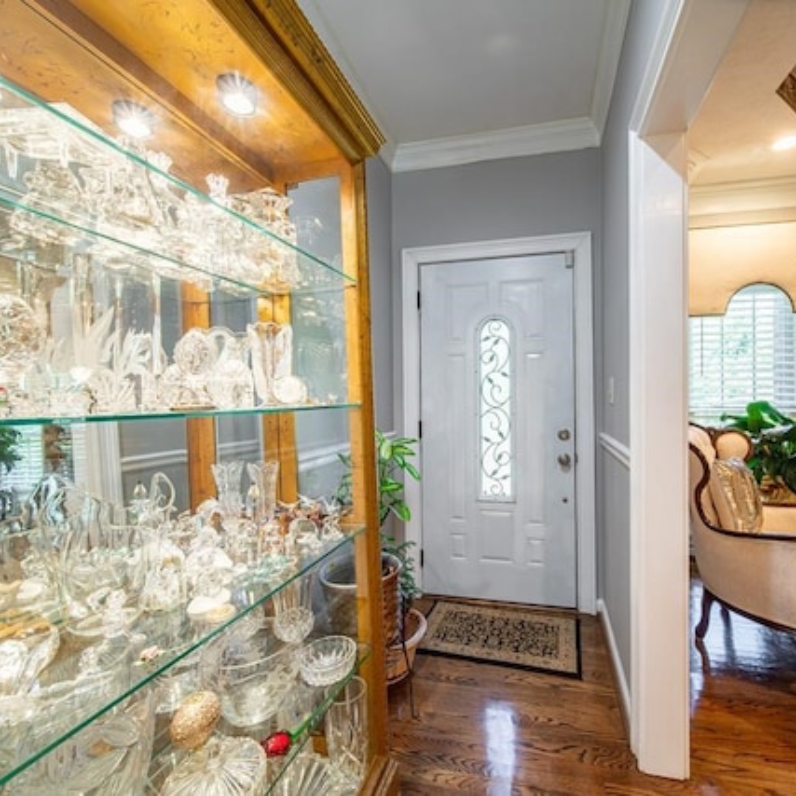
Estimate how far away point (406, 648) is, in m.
1.86
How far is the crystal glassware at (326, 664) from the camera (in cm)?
120.2
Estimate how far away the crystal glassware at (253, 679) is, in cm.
107.6
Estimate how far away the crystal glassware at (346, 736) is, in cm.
119.0
